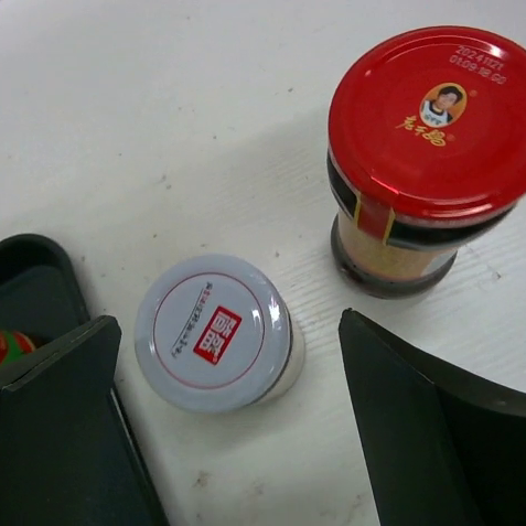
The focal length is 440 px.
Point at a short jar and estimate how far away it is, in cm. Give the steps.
Location: (215, 331)
Endpoints: (144, 372), (284, 302)
Apparent size = sqrt((284 - 144)**2 + (372 - 302)**2) = 157 px
Actual size ~ 6.0 cm
Distance = focal length * actual size / apparent size = 440 * 6.0 / 157 = 16.8 cm
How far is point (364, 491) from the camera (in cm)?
22.6
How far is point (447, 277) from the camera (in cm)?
24.6
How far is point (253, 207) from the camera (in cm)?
28.1
